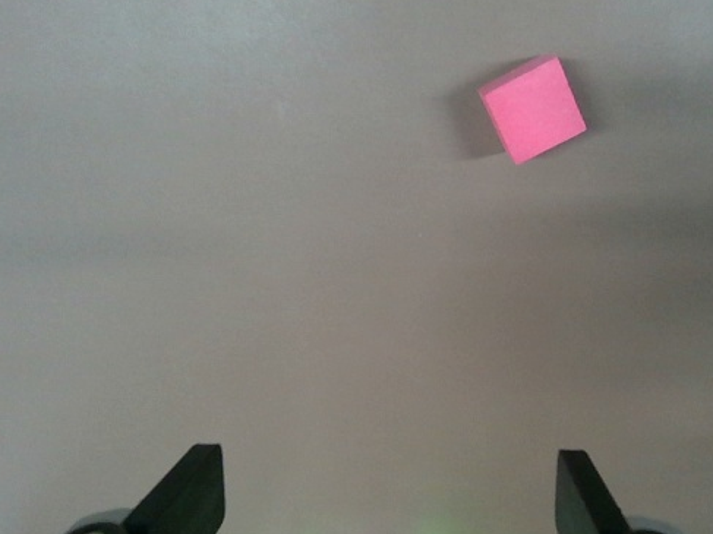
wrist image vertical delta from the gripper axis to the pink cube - up by 16.1 cm
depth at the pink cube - 42.3 cm
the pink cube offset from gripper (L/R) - right by 8.8 cm
